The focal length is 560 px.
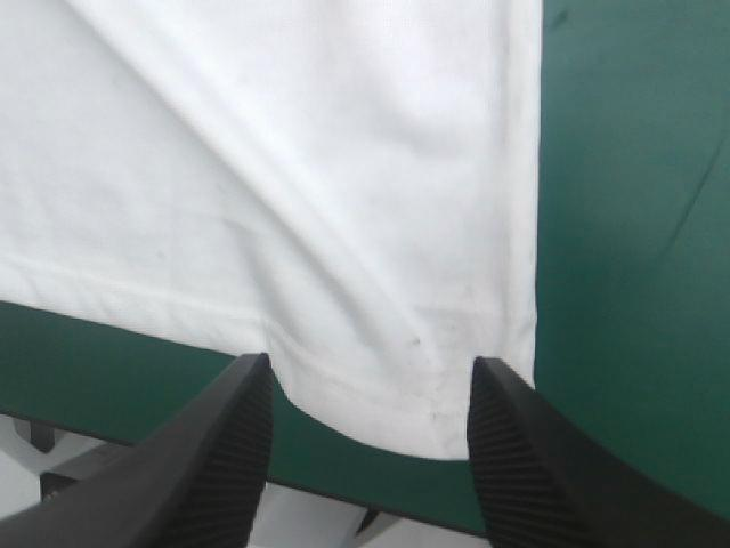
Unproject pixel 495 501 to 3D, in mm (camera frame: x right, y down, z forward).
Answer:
(24, 46, 102)

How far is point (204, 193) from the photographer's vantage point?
221 millimetres

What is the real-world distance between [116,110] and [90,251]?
2.47 inches

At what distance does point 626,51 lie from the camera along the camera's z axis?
0.170 metres

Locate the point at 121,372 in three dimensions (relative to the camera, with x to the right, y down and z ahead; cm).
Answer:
(-10.7, 5.5, 25.0)

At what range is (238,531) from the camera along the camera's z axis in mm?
99

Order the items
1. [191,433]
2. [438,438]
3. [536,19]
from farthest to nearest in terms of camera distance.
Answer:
[438,438] > [536,19] > [191,433]

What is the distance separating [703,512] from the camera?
0.222ft

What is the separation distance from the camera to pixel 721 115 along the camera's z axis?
16.8cm

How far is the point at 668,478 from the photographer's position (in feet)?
0.641

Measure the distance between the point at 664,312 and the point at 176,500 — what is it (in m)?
0.168

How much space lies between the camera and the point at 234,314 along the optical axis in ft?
0.744

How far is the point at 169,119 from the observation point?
21.4cm

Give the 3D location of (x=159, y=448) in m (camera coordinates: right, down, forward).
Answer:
(-0.029, 0.029, 0.082)

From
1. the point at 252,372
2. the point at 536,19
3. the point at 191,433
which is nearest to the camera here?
the point at 191,433

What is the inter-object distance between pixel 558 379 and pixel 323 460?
0.323 ft

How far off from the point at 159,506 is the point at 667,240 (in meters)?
0.169

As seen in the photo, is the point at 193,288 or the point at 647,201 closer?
the point at 647,201

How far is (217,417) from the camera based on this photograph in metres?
0.090

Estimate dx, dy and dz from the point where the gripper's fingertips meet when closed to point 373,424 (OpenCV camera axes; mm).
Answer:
(2, 33, 87)

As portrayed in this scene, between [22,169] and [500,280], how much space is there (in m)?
0.201

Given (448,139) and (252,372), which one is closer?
(252,372)

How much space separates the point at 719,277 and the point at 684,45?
0.072m

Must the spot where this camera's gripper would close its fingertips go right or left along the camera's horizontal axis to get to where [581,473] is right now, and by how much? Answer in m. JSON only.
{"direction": "right", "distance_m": 0.028}

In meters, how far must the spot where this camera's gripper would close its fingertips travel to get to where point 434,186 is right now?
0.088

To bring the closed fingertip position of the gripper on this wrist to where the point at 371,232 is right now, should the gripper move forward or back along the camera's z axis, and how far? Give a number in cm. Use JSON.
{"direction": "forward", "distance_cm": 8.1}
